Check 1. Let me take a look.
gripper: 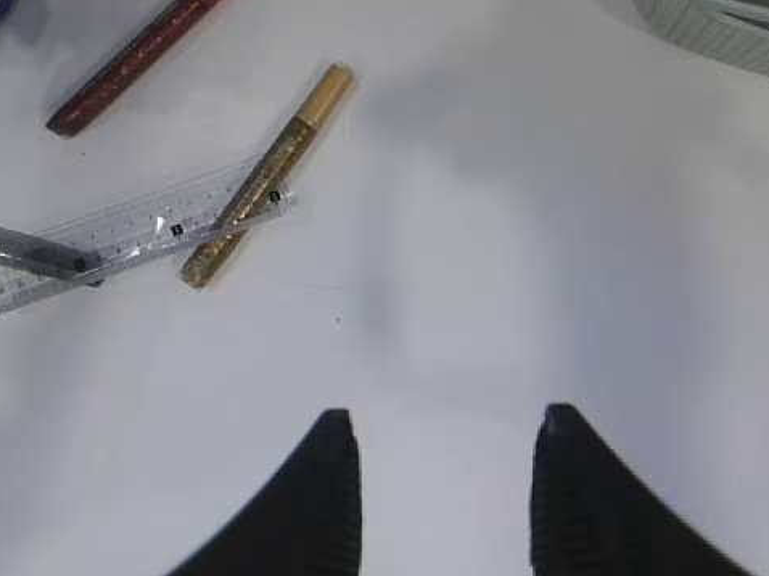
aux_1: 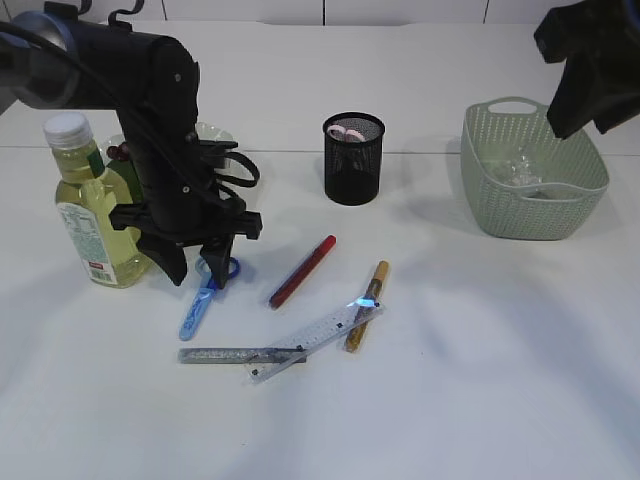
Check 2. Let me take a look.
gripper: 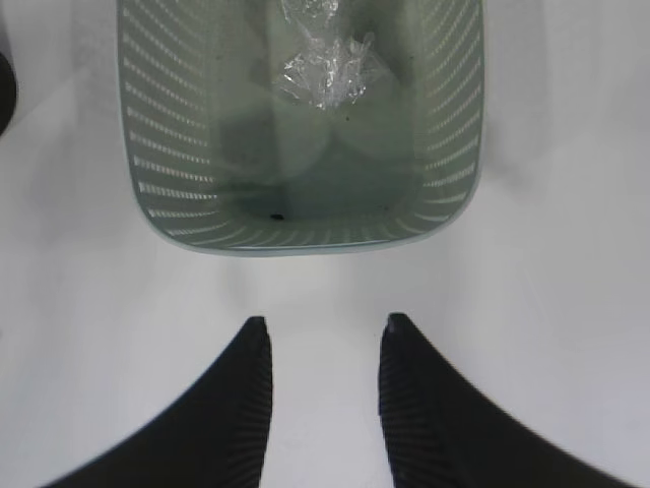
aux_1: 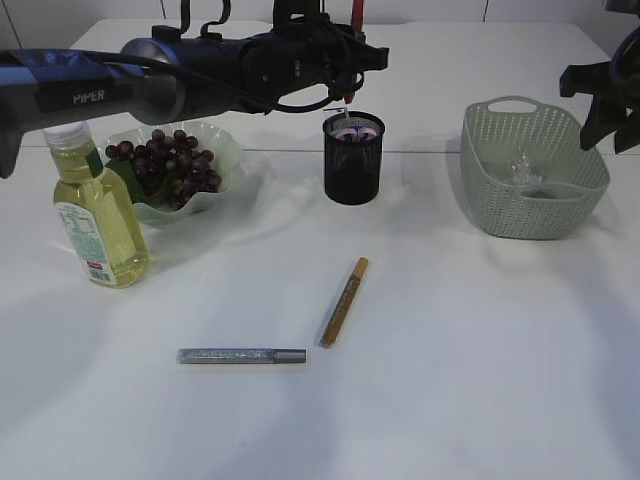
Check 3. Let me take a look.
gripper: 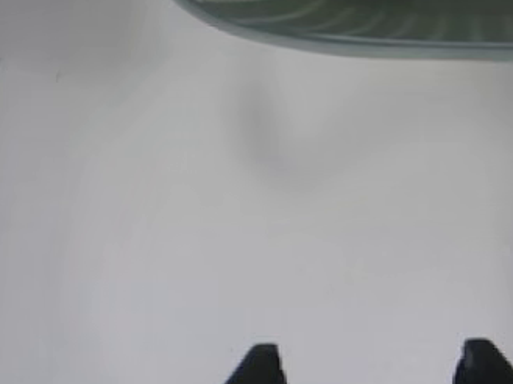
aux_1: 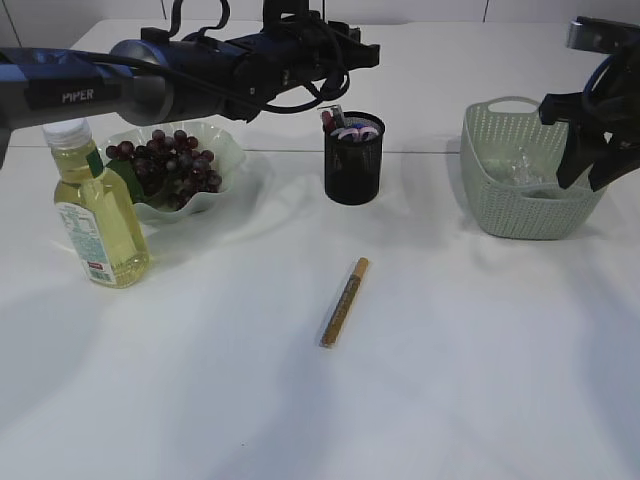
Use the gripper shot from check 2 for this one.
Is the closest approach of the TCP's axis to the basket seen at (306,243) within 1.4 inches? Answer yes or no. Yes
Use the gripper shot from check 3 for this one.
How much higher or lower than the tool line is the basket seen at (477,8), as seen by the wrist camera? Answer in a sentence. In the wrist view, the vertical jog that puts the tool tip in line with the basket seen at (477,8) is 1.2 inches up.
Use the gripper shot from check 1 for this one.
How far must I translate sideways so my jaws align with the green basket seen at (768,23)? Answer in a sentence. The lateral move that lines the hand up with the green basket seen at (768,23) is 5.1 inches to the right.
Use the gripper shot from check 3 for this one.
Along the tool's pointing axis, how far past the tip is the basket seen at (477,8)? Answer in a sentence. The basket seen at (477,8) lies ahead of the gripper tips, along the gripper axis, by 5.6 inches.
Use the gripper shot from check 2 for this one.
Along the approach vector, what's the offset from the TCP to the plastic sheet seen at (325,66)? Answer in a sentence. The gripper's remaining advance to be level with the plastic sheet seen at (325,66) is 6.9 inches.
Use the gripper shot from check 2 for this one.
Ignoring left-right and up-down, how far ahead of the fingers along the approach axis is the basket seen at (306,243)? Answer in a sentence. Looking down the gripper's axis, the fingertips are behind the basket seen at (306,243) by 3.7 inches.
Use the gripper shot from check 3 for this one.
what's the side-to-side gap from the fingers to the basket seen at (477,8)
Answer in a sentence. The sideways correction needed to align the end effector with the basket seen at (477,8) is 1.5 inches to the right.
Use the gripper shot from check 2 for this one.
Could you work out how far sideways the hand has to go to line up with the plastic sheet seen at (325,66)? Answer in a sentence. Relative to the jaws, the side-to-side position of the plastic sheet seen at (325,66) is 0.2 inches to the right.
